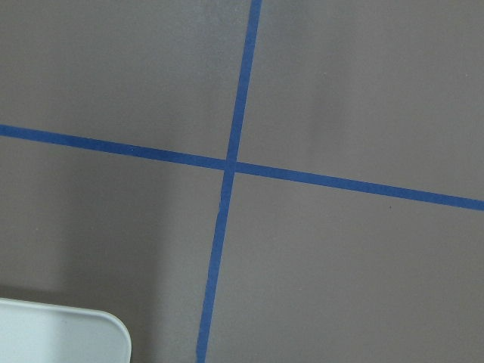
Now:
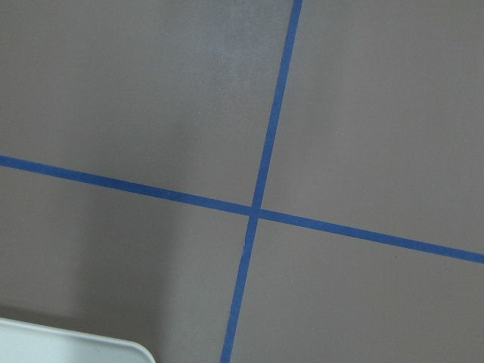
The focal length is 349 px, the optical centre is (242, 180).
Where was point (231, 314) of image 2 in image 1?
[209, 278]
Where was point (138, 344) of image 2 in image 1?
[108, 313]
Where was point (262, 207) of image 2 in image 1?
[237, 160]
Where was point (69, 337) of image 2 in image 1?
[33, 309]
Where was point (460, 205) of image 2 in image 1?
[461, 148]
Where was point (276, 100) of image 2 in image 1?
[248, 38]
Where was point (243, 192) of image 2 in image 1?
[217, 144]
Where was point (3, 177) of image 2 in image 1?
out of view
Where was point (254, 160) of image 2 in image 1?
[226, 108]
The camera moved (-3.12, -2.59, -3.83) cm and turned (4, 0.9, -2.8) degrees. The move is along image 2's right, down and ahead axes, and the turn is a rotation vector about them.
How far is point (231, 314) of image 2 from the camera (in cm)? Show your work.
Same point in image 1: (209, 278)
Lens distortion: small
Without the rotation = (209, 278) rotated by (-4, -0.9, 2.8) degrees = (197, 303)
Disparity in x = 197 − 231 = -34 px
Pixels from centre = 197 − 242 = -45 px
Depth = (focal length × move right − pixels from centre × move ahead) / disparity = (349 × (-3.12) − (-45) × (-3.83)) / (-34) = (-1088.88 − 172.35) / (-34) = -1261.23 / (-34) = 37.1 cm
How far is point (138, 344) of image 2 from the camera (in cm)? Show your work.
Same point in image 1: (108, 313)
Lens distortion: small
Without the rotation = (108, 313) rotated by (-4, -0.9, 2.8) degrees = (90, 335)
Disparity in x = 90 − 138 = -48 px
Pixels from centre = 90 − 242 = -152 px
Depth = (focal length × move right − pixels from centre × move ahead) / disparity = (349 × (-3.12) − (-152) × (-3.83)) / (-48) = (-1088.88 − 582.16) / (-48) = -1671.04 / (-48) = 34.8 cm
